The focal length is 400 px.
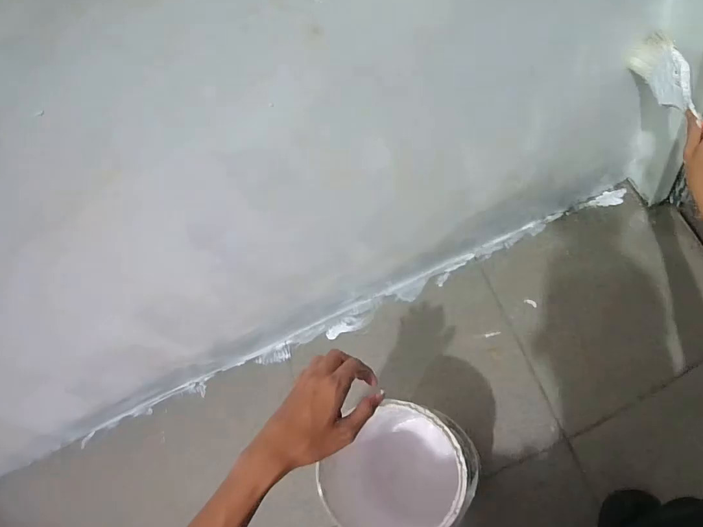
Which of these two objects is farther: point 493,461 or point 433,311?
point 433,311

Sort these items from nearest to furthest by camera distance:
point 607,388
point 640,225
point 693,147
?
point 693,147 < point 607,388 < point 640,225

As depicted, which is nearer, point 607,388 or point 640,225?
point 607,388

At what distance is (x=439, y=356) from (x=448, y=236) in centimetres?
19.9

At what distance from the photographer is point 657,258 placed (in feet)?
1.77

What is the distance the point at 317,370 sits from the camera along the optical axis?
0.37 metres

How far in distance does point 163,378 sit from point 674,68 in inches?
40.92

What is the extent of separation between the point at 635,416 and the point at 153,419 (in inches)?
39.41

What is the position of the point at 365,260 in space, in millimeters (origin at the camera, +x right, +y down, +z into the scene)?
(23, -4, 637)

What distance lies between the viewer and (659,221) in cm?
57.0

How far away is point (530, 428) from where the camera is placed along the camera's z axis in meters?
0.53

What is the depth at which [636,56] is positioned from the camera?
0.38 metres

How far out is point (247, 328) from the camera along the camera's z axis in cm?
69.1

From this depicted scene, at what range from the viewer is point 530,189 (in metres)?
0.60

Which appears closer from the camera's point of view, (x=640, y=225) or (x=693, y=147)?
(x=693, y=147)

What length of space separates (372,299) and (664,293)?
525 millimetres

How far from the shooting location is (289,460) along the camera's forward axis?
30.5 centimetres

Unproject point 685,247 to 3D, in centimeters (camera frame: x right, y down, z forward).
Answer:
(57.6, -3.3, 52.1)

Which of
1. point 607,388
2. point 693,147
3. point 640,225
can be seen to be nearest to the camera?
point 693,147

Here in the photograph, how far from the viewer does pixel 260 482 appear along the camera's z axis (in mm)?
292

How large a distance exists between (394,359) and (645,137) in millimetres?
577

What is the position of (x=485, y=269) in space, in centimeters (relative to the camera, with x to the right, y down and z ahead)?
(23.3, 1.0, 67.3)

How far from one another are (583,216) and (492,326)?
0.27 m
